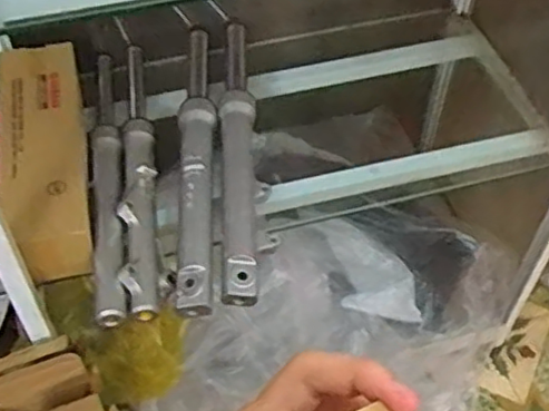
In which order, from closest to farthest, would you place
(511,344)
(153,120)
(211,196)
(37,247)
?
1. (37,247)
2. (211,196)
3. (153,120)
4. (511,344)

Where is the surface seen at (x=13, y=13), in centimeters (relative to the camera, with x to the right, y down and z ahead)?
(-23.3, -17.1, 63.6)

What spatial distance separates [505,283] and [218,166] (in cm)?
50.6

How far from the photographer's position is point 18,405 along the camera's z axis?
0.852 m

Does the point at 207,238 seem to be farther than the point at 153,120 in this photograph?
No

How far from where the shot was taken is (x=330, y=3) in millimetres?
1122

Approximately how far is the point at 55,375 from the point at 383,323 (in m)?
0.534

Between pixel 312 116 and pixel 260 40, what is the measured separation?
180 millimetres

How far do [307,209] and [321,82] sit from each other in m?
0.241

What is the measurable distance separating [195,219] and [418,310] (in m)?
0.471

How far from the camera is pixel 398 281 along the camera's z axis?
1.166 m

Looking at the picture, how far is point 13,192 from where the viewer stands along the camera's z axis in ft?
2.678

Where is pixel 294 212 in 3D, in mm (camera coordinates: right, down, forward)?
(27, 9, 968)

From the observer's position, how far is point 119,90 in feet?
3.476

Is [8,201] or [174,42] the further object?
[174,42]

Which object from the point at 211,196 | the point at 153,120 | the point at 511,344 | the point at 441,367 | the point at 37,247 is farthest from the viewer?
the point at 511,344

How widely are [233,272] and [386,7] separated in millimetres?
564

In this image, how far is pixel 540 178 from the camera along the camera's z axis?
112.7 centimetres

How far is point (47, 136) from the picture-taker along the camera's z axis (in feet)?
2.890

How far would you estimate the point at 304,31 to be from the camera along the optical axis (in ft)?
3.776

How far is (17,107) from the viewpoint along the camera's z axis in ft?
2.990

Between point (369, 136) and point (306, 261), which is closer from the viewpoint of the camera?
point (306, 261)

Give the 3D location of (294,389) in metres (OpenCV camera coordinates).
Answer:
(0.008, 0.074, 0.288)
